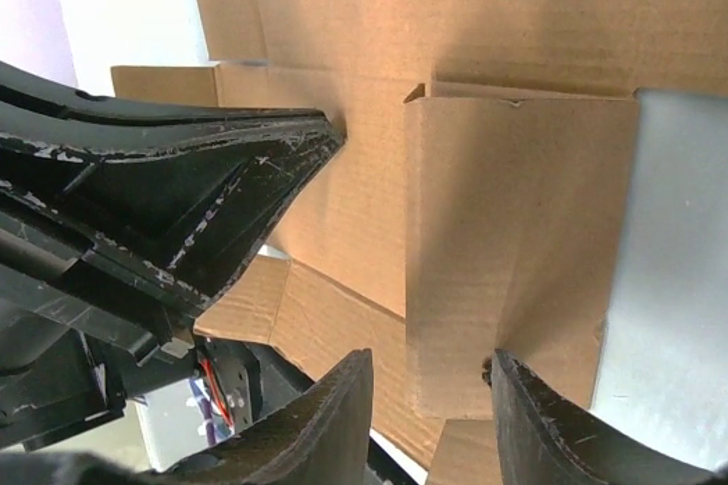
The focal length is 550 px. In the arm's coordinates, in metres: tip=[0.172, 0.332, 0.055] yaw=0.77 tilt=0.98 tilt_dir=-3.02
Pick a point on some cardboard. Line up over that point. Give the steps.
Cardboard: pixel (600, 28)
Where the gripper would land: (430, 356)
Error right in the picture: about 0.024 m
Error up in the picture: about 0.081 m
Picture right, in the arm's axes = (cos(yaw), sin(yaw)) = (cos(0.77), sin(0.77)) = (0.718, 0.696)
Picture up, in the arm's axes = (-sin(yaw), cos(yaw)) = (-0.696, 0.718)
Move = error right * picture right + error up * picture up = 0.024 * (0.718, 0.696) + 0.081 * (-0.696, 0.718) = (-0.039, 0.075) m
New position = tip + move = (0.172, 0.332) + (-0.039, 0.075) = (0.133, 0.407) m
Length of the move = sqrt((-0.039)^2 + 0.075^2) = 0.085 m
Lined up to begin with (within 0.02 m)? 0.085 >= 0.02, so no
